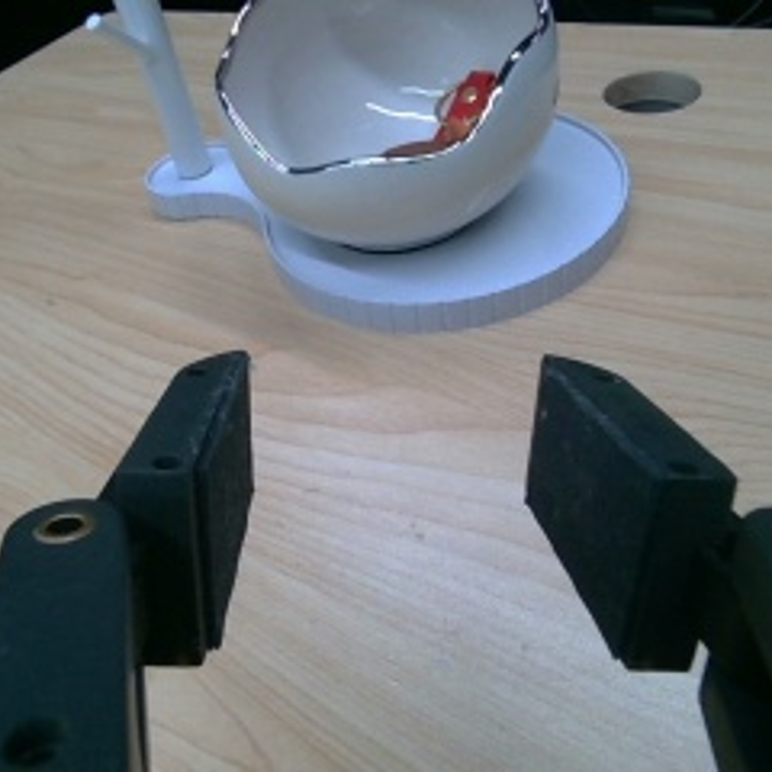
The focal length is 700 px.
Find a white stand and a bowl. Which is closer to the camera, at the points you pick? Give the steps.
White stand: pixel (455, 284), depth ≈ 27.9 cm
Bowl: pixel (387, 94), depth ≈ 33.5 cm
Compare the depths: 27.9 < 33.5
Closer: white stand
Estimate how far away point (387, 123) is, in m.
0.33
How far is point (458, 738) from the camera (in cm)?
17.9
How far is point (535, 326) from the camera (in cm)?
27.5
